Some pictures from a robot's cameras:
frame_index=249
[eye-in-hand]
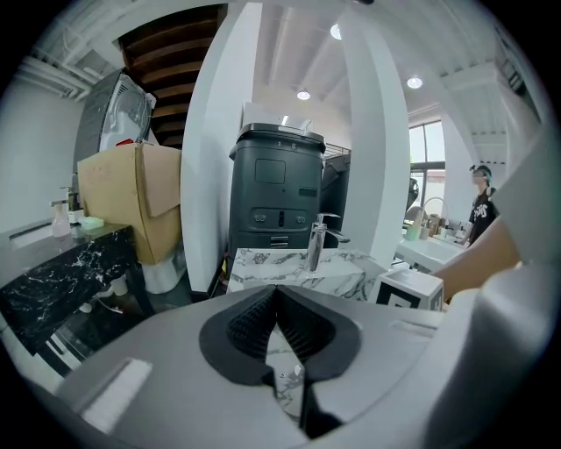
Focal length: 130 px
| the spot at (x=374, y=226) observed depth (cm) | 48 |
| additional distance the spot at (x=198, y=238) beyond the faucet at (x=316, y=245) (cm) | 24 |
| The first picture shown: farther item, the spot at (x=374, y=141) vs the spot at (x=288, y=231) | spot at (x=288, y=231) |
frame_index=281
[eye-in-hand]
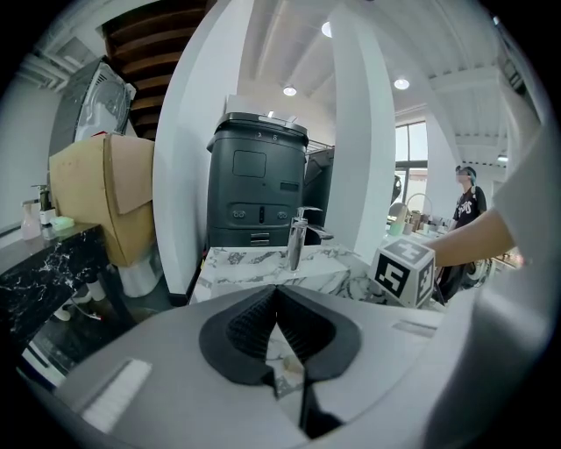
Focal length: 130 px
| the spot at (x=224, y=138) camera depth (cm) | 55 |
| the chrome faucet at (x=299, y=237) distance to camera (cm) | 33 |
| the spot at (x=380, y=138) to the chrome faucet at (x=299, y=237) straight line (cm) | 54 |
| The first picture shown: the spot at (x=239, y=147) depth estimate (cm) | 65 |
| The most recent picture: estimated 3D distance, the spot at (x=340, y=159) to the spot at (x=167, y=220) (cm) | 86 |
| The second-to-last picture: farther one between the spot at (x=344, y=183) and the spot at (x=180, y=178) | spot at (x=344, y=183) |
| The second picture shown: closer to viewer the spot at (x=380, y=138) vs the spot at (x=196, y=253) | spot at (x=380, y=138) |
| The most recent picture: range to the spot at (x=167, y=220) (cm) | 49 |
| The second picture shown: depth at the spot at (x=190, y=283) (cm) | 67 |
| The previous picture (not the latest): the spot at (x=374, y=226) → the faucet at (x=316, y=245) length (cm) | 33 |
